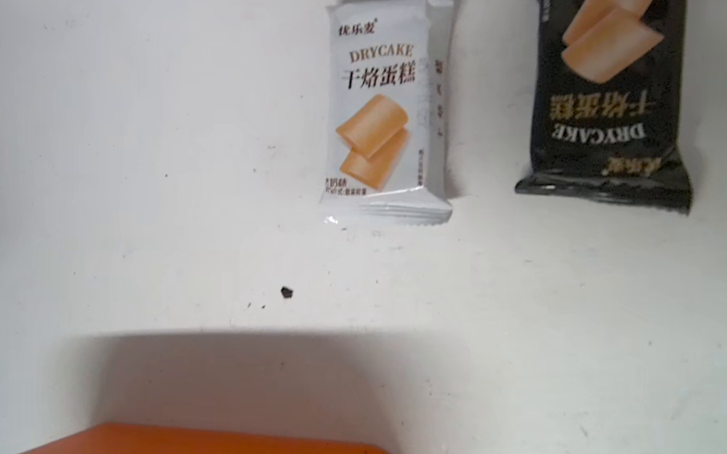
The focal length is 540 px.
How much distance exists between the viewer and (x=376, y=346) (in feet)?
0.713

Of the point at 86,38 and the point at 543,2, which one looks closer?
the point at 543,2

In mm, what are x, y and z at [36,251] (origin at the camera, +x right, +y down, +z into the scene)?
(-180, 12, 300)

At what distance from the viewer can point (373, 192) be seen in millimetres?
204

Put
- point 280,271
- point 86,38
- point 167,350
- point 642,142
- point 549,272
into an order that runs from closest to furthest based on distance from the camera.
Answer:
point 642,142 → point 549,272 → point 280,271 → point 167,350 → point 86,38

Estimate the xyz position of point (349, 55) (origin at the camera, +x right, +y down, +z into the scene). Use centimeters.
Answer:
(-0.5, -6.3, 21.0)

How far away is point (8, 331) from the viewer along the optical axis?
1.005 ft

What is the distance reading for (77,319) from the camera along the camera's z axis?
286 millimetres

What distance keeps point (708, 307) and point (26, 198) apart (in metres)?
0.331

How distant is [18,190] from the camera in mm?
308

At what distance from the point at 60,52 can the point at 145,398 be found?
182 millimetres

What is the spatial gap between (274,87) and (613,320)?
16.3 cm

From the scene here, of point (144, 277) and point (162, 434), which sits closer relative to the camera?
point (162, 434)

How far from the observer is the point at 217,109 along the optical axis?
253mm

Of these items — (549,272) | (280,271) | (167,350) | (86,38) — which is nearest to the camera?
(549,272)

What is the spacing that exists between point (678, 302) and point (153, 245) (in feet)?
0.739

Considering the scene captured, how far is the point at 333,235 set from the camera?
8.92 inches

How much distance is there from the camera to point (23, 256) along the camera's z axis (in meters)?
0.304

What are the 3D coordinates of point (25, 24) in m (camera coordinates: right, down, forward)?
(-0.195, -0.110, 0.311)

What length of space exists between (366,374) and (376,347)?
1.1 centimetres

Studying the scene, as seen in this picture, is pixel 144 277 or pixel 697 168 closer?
pixel 697 168

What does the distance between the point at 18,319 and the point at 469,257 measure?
0.256 meters

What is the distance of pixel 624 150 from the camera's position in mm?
170
